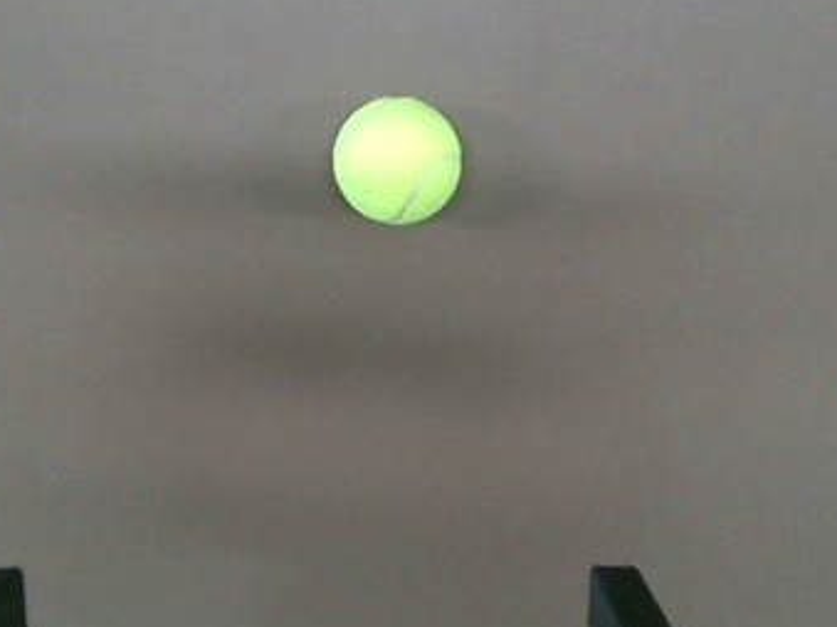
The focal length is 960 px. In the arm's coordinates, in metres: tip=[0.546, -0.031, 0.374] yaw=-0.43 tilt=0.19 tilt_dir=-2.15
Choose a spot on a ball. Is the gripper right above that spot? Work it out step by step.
Ball: at (393, 159)
Where the gripper would land: (367, 169)
Gap right in the image ≈ 0.013 m
Gap up in the image ≈ 0.005 m
Image right, in the arm's axes = (cos(yaw), sin(yaw)) = (cos(-0.43), sin(-0.43)) = (0.909, -0.417)
Image up, in the arm's axes = (-sin(yaw), cos(yaw)) = (0.417, 0.909)
Move = gap right * image right + gap up * image up = 0.013 * (0.909, -0.417) + 0.005 * (0.417, 0.909) = (0.014, -0.001) m
Goal = tip + move = (0.546, -0.031) + (0.014, -0.001) = (0.560, -0.032) m
Length of the move = sqrt(0.014^2 + (-0.001)^2) = 0.014 m
Lined up (within 0.02 m)? 0.014 < 0.02, so yes
